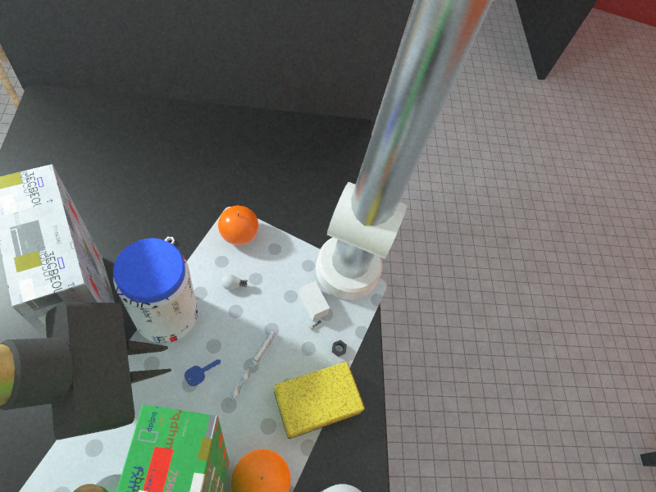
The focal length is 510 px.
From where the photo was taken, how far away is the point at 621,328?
1.910m

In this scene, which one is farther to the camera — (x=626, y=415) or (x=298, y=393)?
(x=626, y=415)

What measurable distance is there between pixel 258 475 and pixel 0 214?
395mm

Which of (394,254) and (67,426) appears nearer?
(67,426)

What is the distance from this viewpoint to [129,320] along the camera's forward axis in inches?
27.88

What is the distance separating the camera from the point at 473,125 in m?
2.322

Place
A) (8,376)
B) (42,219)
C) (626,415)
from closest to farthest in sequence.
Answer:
1. (8,376)
2. (42,219)
3. (626,415)

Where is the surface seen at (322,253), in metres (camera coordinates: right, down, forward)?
(-0.008, 0.012, 0.762)

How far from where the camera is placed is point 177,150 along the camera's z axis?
86.1cm

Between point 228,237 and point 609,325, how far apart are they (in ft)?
5.591

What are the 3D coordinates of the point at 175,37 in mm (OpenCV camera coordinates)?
(-242, -330, 800)

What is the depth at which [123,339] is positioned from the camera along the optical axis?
1.672 ft

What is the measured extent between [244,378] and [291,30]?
0.529 metres

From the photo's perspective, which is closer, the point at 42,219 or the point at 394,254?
the point at 42,219

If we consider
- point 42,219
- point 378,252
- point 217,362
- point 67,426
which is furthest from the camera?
point 217,362

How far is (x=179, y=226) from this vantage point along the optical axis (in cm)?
79.1

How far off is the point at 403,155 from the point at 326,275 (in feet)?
0.901

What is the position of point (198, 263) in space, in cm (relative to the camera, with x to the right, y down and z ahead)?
(-19.6, 2.7, 76.3)

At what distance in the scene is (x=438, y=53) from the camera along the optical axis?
42.2 cm

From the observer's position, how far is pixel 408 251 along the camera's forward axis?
1.943 m

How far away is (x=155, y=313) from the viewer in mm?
599

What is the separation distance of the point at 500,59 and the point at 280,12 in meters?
2.141

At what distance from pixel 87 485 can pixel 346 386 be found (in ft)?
1.132
